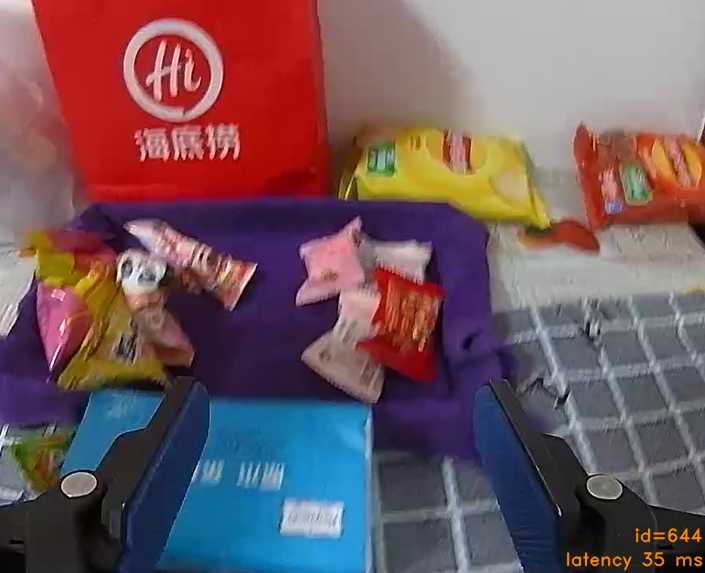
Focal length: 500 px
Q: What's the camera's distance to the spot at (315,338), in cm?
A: 33.8
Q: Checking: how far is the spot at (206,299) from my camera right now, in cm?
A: 37.0
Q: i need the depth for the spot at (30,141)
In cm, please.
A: 37.6
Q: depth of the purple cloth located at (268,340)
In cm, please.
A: 33.9
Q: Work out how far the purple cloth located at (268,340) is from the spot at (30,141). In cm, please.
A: 29.5
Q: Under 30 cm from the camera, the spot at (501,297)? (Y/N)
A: N
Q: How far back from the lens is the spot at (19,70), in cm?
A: 36.6
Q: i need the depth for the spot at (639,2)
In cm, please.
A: 38.2
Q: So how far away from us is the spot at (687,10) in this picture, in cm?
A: 37.9
